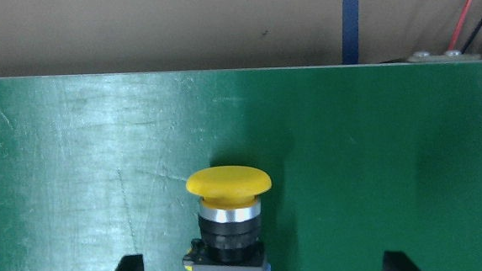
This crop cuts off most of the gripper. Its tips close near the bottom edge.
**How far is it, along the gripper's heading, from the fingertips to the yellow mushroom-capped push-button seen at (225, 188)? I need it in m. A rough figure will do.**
0.02 metres.

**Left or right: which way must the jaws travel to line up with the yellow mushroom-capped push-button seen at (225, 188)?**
Left.

